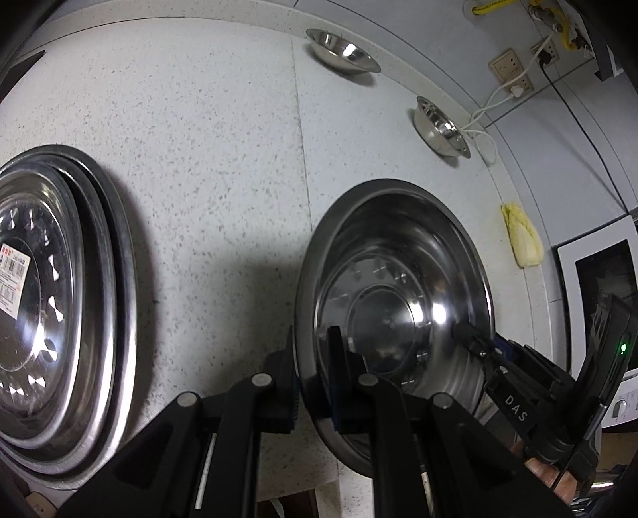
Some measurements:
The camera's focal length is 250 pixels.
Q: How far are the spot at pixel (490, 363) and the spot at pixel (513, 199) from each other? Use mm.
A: 532
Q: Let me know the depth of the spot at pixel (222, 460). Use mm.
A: 43
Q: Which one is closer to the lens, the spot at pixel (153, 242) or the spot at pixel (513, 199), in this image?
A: spot at pixel (153, 242)
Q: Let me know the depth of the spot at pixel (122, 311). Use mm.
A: 84
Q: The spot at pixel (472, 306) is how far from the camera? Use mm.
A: 170
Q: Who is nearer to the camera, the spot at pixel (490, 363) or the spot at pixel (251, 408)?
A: spot at pixel (251, 408)
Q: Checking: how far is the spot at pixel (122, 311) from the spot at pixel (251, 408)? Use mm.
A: 76
